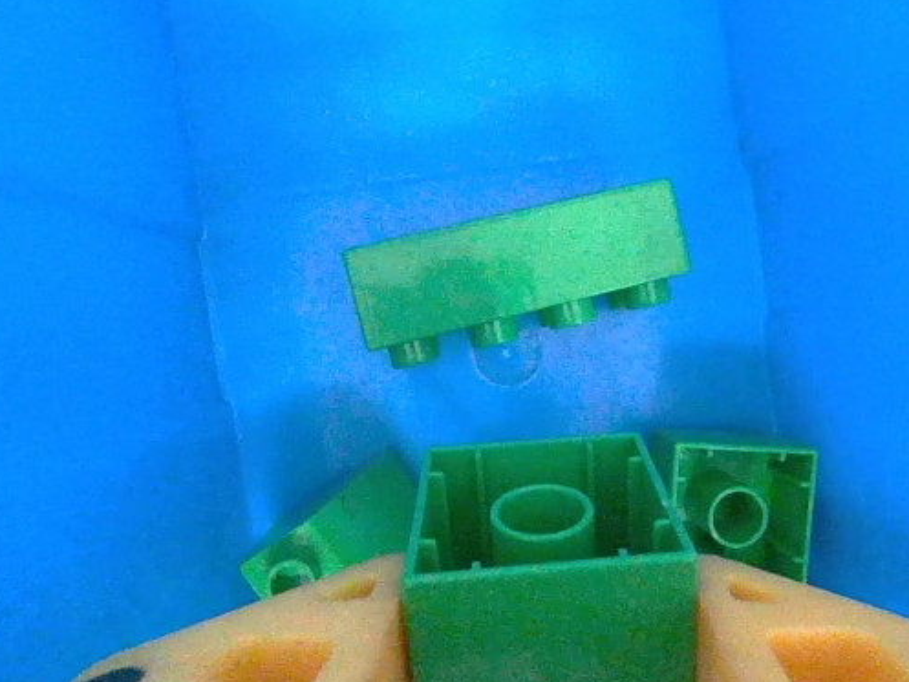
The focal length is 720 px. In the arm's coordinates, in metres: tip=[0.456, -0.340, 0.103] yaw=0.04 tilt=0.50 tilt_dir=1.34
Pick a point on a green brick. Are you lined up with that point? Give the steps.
Green brick: pixel (547, 620)
Where the gripper would land: (549, 596)
Gap right in the picture ~ -0.002 m
Gap up in the picture ~ 0.002 m
Picture right, in the arm's axes = (cos(yaw), sin(yaw)) = (cos(0.04), sin(0.04)) = (0.999, 0.040)
Picture up, in the arm's axes = (-sin(yaw), cos(yaw)) = (-0.040, 0.999)
Move = gap right * picture right + gap up * picture up = -0.002 * (0.999, 0.040) + 0.002 * (-0.040, 0.999) = (-0.002, 0.002) m
Goal = tip + move = (0.456, -0.340) + (-0.002, 0.002) = (0.454, -0.338) m
Length of the move = sqrt((-0.002)**2 + 0.002**2) = 0.003 m
Lined up (within 0.02 m)? 0.003 < 0.02, so yes
